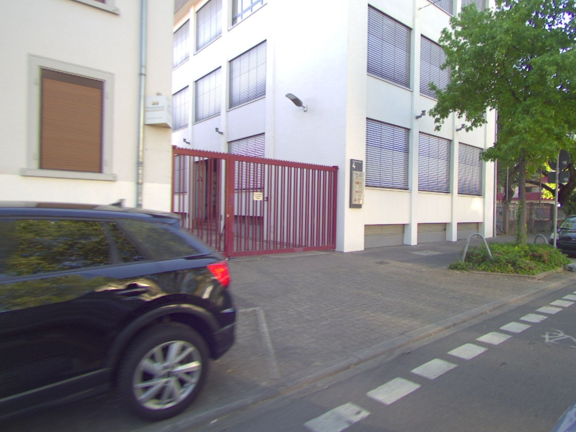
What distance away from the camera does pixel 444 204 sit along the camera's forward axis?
15536 millimetres

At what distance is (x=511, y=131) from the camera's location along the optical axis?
1099 centimetres

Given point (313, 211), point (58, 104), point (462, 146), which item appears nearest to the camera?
point (58, 104)

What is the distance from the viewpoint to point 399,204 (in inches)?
535

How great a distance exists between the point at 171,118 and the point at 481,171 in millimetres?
15511

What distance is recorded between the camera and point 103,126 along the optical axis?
24.2 feet

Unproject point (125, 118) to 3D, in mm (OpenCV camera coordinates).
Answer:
(-3322, -1914, 7642)

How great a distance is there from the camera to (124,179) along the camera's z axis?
7665 mm

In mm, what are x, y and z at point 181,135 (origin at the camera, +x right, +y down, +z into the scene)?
(-6179, -4514, 21841)

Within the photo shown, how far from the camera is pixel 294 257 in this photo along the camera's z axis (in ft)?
33.4

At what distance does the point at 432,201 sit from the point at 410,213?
167 centimetres

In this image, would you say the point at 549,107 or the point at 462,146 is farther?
the point at 462,146

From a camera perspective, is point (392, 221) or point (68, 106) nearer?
point (68, 106)

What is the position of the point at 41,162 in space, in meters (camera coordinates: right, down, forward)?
(-4.44, -0.92, 6.79)

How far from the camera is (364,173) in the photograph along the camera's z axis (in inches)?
473

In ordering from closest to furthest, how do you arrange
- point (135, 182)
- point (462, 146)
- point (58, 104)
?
1. point (58, 104)
2. point (135, 182)
3. point (462, 146)

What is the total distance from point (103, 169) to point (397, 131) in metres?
10.1

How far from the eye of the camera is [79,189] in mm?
7161

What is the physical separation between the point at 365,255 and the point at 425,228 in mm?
5502

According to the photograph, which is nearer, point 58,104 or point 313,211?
point 58,104

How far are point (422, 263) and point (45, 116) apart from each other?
29.4 ft

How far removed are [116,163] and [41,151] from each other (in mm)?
1259

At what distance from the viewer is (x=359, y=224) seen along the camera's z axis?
1210 centimetres
